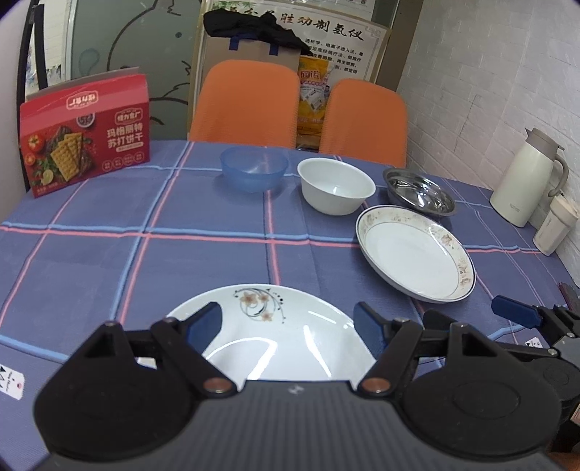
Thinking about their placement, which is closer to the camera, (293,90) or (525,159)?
(525,159)

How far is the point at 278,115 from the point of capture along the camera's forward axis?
84.7cm

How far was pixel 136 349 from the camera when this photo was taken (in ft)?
0.268

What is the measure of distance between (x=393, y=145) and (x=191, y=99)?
1029 mm

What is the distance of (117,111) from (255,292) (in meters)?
0.356

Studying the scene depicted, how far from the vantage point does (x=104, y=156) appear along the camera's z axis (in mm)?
337

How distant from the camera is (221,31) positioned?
33.54 inches

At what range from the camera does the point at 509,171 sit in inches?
20.81

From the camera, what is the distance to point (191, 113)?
1242mm

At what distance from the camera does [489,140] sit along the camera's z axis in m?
0.717

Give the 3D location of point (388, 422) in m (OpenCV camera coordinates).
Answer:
(0.019, 0.039, 0.046)

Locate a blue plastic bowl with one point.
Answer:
(253,168)

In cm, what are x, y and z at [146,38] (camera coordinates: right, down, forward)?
(-79.1, -105.4, 93.1)

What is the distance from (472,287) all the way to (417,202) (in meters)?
0.215

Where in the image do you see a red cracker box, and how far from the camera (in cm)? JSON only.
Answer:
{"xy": [86, 134], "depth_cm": 29.2}

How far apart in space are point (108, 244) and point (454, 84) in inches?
48.69

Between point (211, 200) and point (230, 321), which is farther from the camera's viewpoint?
point (211, 200)

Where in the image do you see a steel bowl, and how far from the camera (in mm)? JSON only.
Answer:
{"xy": [419, 192], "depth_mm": 459}

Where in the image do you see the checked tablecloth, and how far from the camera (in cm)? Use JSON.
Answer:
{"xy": [108, 253], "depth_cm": 24.4}

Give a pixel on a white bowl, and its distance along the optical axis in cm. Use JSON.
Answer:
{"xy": [335, 184], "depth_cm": 42.7}

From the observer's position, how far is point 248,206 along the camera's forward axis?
1.181 feet

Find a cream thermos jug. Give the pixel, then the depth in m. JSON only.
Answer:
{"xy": [527, 182], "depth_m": 0.482}

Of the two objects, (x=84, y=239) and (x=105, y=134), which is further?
(x=105, y=134)
